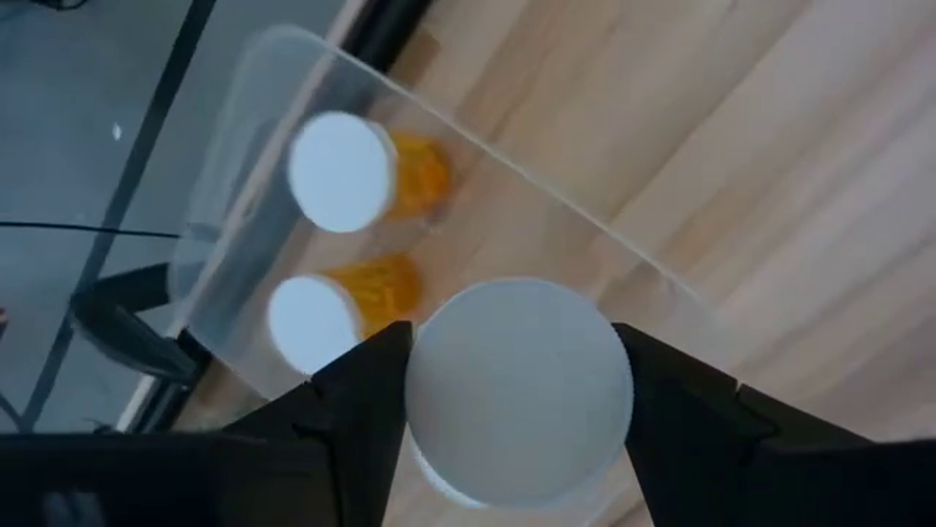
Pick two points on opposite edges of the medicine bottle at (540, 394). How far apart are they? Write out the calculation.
Physical size ≈ 4.2 cm
Endpoints: (405, 394), (632, 394)
Size in the image = 632 - 405 = 227 px
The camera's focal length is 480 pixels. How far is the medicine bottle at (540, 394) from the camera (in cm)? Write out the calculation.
Depth = focal length * physical size / size in the image = 480 * 4.2 / 227 = 8.9 cm
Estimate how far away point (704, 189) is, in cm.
20.0
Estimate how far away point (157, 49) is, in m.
1.41
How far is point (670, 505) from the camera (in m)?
0.08
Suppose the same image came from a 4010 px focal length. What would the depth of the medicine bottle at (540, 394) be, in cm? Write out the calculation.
Depth = focal length * physical size / size in the image = 4010 * 4.2 / 227 = 74.2 cm
